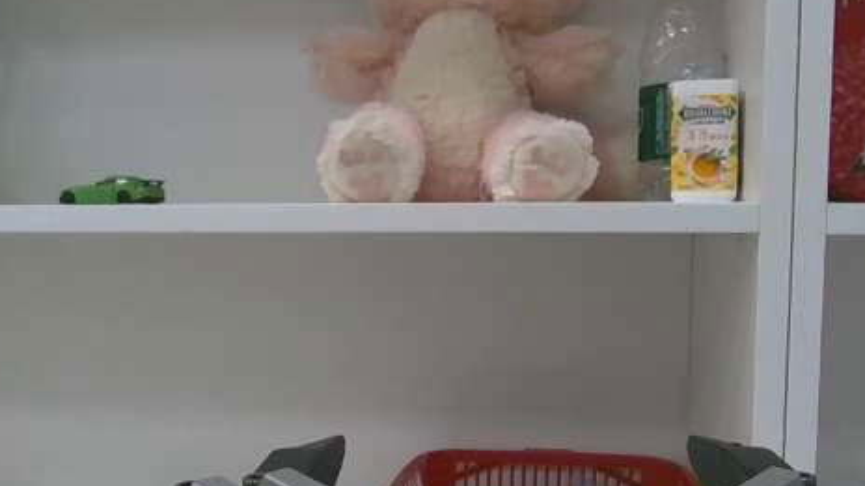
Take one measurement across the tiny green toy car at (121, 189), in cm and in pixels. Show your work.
Physical size ≈ 8.2 cm
Endpoints: (62, 189), (164, 189)
Size in pixels = 164 − 62 = 102 px
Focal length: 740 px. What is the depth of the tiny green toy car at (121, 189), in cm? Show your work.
Depth = focal length × physical size / size in pixels = 740 × 8.2 / 102 = 59.5 cm
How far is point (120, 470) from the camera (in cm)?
75.9
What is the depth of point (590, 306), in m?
0.687
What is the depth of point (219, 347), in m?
0.734
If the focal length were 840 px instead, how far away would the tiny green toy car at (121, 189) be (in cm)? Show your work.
Depth = focal length × physical size / size in pixels = 840 × 8.2 / 102 = 67.5 cm
